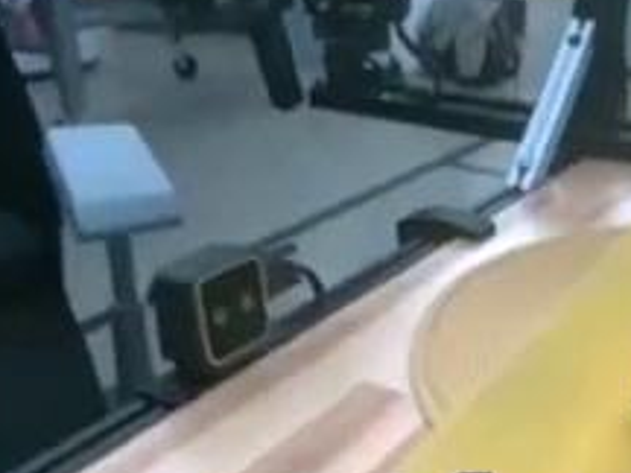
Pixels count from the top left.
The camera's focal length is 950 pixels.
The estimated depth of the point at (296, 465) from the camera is 39.1 cm.
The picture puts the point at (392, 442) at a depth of 39.9 cm.
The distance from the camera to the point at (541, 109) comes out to 72.1 cm.
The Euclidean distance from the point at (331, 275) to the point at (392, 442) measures 17.5 cm.
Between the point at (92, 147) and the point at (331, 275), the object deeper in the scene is the point at (92, 147).
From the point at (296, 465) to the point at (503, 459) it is 10.6 cm.
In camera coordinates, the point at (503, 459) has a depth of 31.4 cm.
